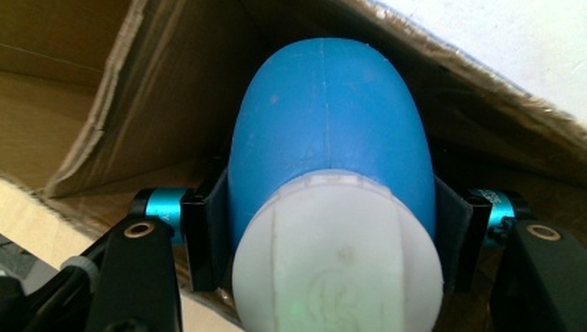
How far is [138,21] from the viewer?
9.1 cm

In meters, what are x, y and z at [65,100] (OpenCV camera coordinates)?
(-0.127, -0.037, 0.170)

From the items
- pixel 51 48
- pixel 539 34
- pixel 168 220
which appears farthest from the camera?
pixel 539 34

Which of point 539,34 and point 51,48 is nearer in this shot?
point 51,48

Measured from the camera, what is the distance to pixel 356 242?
0.060m

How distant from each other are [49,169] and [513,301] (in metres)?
0.154

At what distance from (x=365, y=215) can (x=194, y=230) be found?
4.6cm

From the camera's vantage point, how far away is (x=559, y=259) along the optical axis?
0.064 metres

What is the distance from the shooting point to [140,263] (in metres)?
0.063

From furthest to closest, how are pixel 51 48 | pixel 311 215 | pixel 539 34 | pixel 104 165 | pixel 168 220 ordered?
pixel 539 34 > pixel 51 48 > pixel 104 165 > pixel 168 220 > pixel 311 215

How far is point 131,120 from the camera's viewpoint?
11.4 cm

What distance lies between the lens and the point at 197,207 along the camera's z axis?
0.265 feet

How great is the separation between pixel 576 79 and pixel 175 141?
278 millimetres

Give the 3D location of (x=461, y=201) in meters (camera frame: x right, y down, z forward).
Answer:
(0.045, 0.010, 0.082)

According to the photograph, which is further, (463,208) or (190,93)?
(190,93)

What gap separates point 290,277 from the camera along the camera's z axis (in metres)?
0.059

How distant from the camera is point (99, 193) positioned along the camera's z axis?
12.1cm

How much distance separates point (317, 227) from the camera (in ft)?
0.202

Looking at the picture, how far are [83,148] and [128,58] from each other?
0.109 feet

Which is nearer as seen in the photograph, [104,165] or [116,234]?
[116,234]

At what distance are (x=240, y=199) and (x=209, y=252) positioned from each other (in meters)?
0.017

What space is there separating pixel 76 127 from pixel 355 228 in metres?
0.158

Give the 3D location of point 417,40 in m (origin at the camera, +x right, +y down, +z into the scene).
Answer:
(0.033, -0.033, 0.080)
